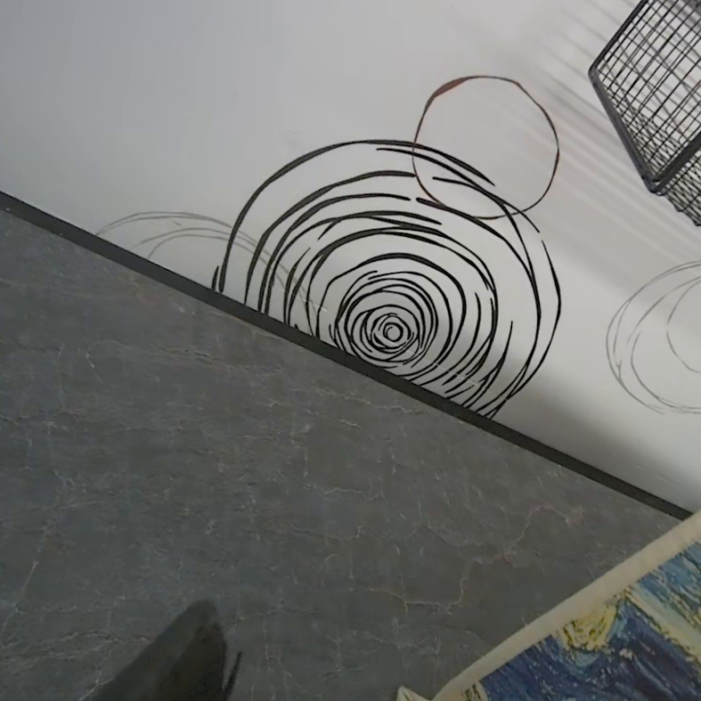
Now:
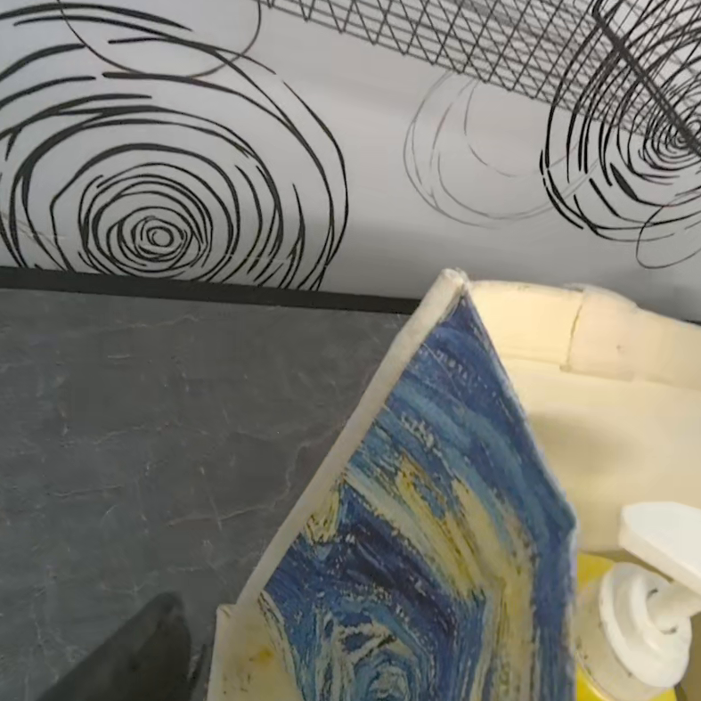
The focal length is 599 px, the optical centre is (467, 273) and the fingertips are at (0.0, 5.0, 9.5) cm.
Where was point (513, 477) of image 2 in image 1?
out of view
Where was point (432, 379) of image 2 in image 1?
out of view
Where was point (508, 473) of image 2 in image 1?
out of view
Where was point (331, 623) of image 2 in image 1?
out of view
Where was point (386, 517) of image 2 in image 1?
[680, 642]
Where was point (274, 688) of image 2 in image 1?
out of view
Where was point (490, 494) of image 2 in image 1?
out of view
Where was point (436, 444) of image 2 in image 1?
out of view
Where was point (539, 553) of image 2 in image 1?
out of view
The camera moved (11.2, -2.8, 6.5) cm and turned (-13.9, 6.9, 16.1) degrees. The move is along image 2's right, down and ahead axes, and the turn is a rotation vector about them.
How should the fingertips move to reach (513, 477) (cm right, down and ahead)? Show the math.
Same point in image 1: out of view, so can't triangulate
Depth by eye ≈ 15.9 cm
Right of the camera ≈ 1.2 cm
Down from the camera ≈ 5.1 cm
Offset = (right, down, depth) − fingertips = (1.2, 5.1, 15.9) − (0.0, 5.0, 9.5) = (1.2, 0.1, 6.4) cm
Between the fingers? no
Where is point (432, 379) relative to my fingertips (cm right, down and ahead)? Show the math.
Same point in image 1: out of view, so can't triangulate
Depth by eye ≈ 18.8 cm
Right of the camera ≈ -1.1 cm
Down from the camera ≈ 3.1 cm
Offset = (right, down, depth) − fingertips = (-1.1, 3.1, 18.8) − (0.0, 5.0, 9.5) = (-1.1, -1.9, 9.3) cm
Between the fingers? no
